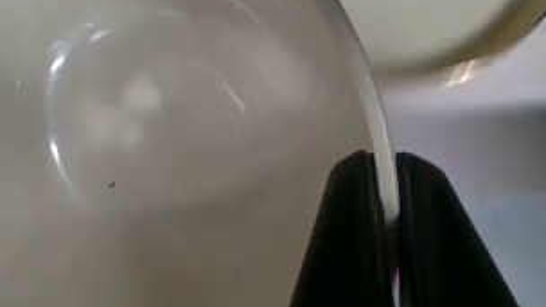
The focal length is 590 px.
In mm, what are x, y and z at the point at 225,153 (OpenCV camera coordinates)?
(-14, 0, 184)

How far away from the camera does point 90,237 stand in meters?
0.192

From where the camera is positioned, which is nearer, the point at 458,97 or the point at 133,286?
the point at 133,286

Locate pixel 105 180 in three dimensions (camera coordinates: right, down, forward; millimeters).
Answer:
(-53, 9, 195)

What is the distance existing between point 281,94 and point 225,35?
24 millimetres

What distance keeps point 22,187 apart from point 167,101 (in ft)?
0.172

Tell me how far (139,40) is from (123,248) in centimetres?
6.5

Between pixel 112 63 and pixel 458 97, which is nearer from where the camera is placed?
pixel 112 63

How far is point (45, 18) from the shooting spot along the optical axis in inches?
7.14

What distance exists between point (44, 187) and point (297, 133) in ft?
0.278

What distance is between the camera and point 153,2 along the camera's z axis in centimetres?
17.7

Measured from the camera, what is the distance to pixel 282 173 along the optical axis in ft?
0.567

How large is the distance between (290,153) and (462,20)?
0.143 m

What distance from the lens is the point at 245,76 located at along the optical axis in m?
0.176

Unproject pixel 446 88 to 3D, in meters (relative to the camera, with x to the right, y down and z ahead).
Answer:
(0.079, -0.030, 0.263)

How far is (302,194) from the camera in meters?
0.167

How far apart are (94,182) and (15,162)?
0.023 meters

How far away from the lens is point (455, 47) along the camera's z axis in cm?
26.6

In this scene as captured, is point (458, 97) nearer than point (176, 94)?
No

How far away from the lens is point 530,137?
1.639 feet

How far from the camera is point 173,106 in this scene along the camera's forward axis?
0.188 metres
